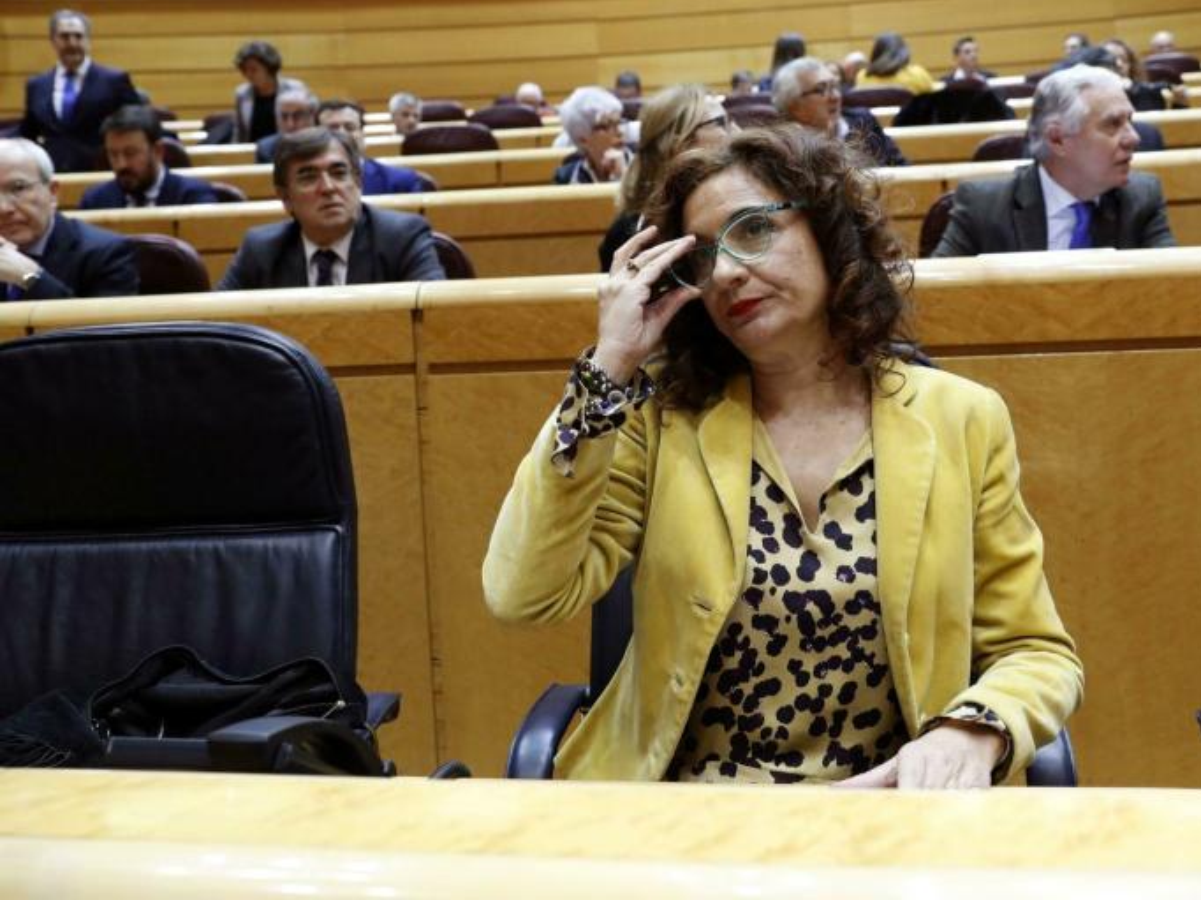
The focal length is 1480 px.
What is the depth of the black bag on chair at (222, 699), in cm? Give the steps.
Endpoints: (87, 706), (362, 695)
True size ~ 27.3 cm
Size in pixels = sqrt((362 - 87)**2 + (706 - 695)**2) = 275 px
Depth = focal length * true size / size in pixels = 1480 * 27.3 / 275 = 146.9 cm
